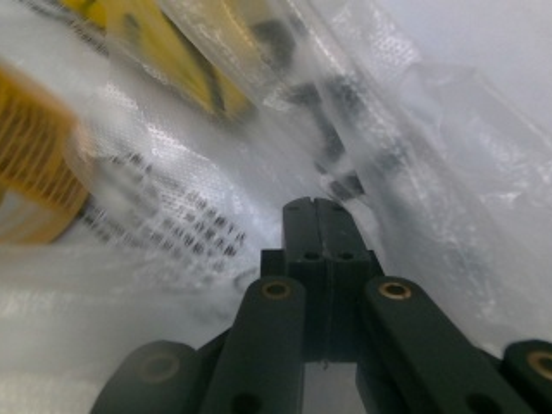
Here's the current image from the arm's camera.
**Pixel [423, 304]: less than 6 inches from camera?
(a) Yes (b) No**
a

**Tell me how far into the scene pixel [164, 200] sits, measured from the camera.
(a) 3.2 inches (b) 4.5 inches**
b

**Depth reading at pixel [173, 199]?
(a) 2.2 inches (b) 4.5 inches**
b

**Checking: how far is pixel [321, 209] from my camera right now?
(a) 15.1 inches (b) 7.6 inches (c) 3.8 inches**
c

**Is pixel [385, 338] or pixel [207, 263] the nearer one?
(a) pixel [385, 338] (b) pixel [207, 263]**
a

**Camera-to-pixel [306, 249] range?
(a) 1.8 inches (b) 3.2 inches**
b

